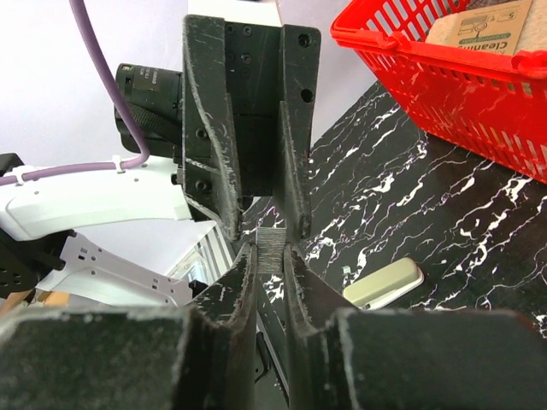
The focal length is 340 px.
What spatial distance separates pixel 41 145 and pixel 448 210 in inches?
27.74

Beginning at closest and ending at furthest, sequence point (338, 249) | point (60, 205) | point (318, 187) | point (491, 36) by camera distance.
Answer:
point (60, 205)
point (491, 36)
point (338, 249)
point (318, 187)

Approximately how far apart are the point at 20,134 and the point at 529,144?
0.767m

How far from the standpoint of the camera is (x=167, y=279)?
0.495 meters

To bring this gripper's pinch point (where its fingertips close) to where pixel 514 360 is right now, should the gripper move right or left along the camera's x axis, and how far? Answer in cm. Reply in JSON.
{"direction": "right", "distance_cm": 2.4}

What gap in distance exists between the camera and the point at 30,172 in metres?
0.319

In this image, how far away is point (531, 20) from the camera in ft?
1.169

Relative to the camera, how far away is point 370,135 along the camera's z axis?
25.92 inches

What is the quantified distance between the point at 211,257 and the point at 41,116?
0.435 meters

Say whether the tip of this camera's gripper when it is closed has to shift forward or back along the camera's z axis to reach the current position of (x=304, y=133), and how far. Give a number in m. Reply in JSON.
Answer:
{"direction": "forward", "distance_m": 0.021}

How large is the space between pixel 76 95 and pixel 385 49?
0.526 metres

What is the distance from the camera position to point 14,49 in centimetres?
52.5

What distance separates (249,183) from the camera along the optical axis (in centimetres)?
21.4

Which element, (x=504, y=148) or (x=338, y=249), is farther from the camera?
(x=338, y=249)

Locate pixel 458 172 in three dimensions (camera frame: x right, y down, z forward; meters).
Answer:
(0.271, -0.053, 0.497)

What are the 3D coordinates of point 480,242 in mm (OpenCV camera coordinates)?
(263, 43, 428)

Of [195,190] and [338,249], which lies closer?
[195,190]

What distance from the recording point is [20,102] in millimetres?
565

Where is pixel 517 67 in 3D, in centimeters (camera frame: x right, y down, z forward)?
(17.8, -10.4, 24.4)

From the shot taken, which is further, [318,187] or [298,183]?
[318,187]

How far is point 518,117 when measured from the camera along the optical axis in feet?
1.040

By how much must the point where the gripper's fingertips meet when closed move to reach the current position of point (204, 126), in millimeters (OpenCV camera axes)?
(-35, -61, 21)

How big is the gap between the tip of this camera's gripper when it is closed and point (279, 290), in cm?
47.6

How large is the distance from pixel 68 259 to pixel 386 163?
50.4 cm

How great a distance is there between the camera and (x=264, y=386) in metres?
0.523

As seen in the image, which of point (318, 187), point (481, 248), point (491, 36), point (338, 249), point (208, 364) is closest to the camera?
point (208, 364)
